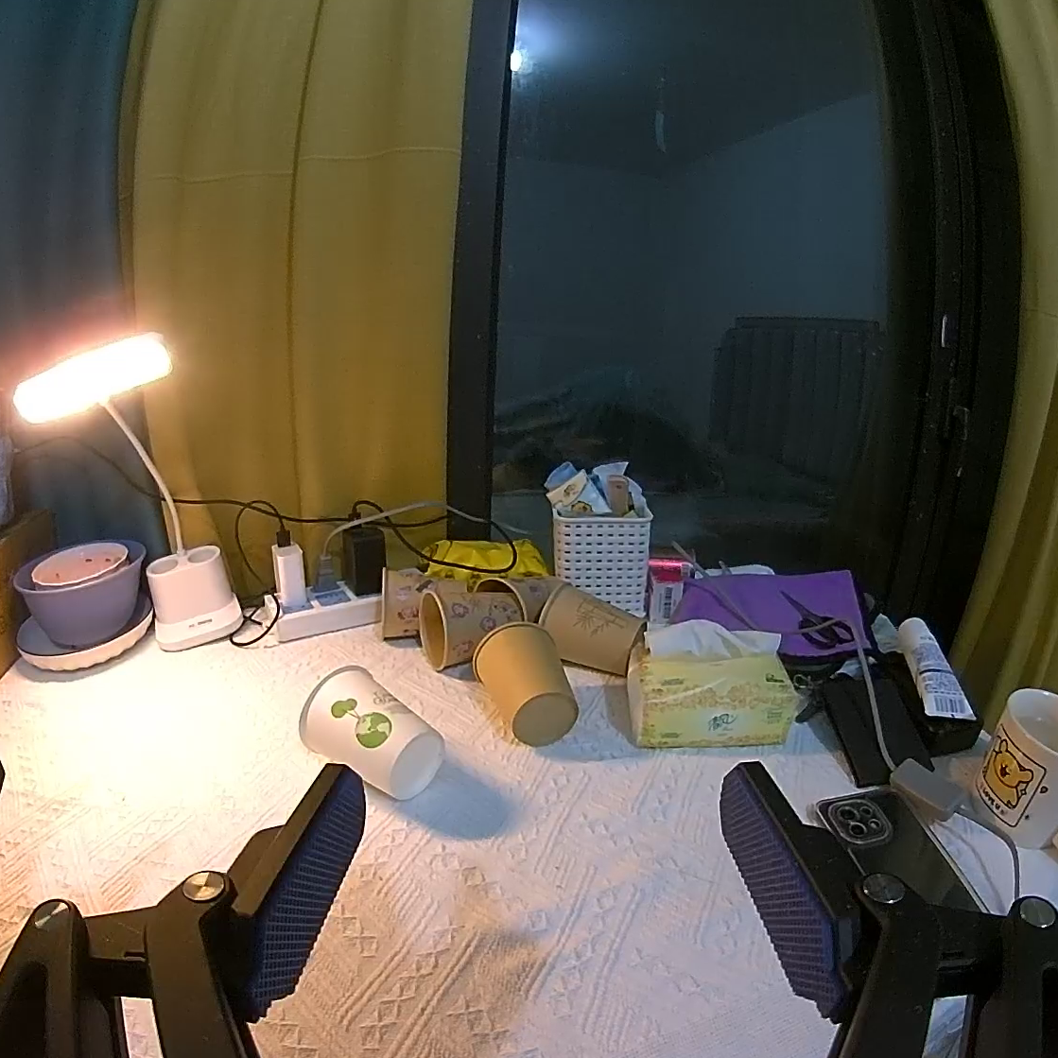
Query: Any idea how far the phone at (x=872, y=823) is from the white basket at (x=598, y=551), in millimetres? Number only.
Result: 376
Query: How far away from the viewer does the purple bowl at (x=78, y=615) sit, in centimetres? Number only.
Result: 44.9
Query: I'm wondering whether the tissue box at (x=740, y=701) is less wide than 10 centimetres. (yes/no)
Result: Yes
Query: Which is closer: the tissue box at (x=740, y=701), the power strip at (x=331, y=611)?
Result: tissue box
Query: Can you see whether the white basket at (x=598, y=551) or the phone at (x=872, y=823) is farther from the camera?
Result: white basket
